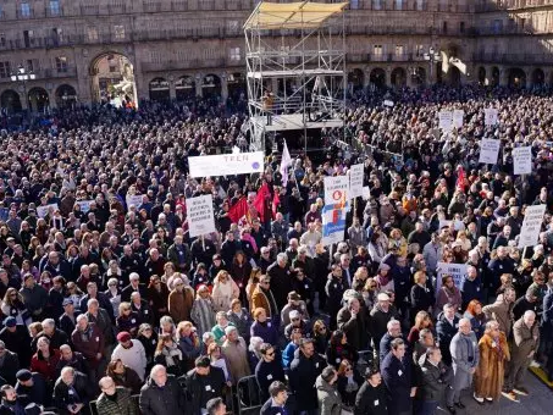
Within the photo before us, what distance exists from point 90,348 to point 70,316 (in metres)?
0.76

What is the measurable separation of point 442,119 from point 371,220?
1096cm

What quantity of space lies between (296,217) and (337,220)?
4167mm

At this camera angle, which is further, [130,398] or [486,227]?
[486,227]

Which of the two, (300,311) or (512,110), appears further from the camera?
(512,110)

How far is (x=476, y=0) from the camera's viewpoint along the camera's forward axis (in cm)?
5449

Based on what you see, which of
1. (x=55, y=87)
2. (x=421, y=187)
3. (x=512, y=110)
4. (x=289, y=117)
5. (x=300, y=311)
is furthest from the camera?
(x=55, y=87)

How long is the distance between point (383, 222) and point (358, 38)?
43139 mm

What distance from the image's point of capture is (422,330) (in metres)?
6.89

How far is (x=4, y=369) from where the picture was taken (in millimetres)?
7119

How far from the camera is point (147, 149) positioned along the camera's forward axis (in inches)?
794

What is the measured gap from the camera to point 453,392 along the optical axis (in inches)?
292

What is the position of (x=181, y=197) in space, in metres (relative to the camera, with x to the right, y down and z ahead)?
(-2.46, -0.27, 14.73)

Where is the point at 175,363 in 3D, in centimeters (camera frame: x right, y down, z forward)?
(-127, 195, 712)

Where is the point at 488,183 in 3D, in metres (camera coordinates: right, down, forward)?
(5.52, -0.62, 14.40)

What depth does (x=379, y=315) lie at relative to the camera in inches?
303

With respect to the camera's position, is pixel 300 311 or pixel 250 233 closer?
pixel 300 311

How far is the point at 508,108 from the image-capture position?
27910 mm

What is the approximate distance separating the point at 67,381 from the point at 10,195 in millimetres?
10759

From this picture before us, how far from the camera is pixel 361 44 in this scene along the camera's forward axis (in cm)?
5241

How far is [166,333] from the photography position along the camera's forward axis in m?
7.08

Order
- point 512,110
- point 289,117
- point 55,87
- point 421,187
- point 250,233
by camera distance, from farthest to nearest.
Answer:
point 55,87, point 512,110, point 289,117, point 421,187, point 250,233

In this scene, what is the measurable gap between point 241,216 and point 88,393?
6719 mm
